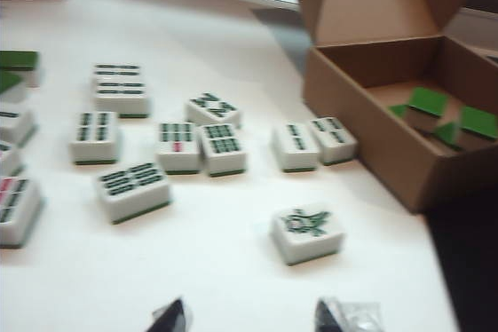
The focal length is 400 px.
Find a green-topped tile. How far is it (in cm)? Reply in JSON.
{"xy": [430, 101], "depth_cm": 38.6}
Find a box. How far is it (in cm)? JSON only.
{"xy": [379, 1], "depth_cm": 48.5}
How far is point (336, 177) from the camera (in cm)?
35.3
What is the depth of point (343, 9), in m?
0.460
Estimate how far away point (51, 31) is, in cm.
47.8
